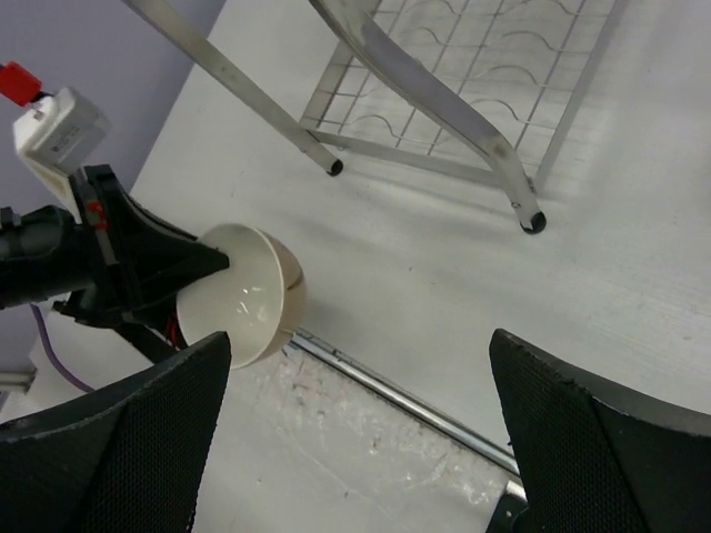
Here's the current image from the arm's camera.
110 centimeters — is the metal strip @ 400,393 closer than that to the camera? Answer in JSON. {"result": true}
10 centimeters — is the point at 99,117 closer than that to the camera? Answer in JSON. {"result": false}
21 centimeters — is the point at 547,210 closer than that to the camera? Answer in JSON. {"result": false}
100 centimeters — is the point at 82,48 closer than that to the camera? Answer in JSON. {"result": true}
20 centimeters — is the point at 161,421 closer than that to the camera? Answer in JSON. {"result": true}
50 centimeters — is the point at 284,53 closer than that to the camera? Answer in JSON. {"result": false}
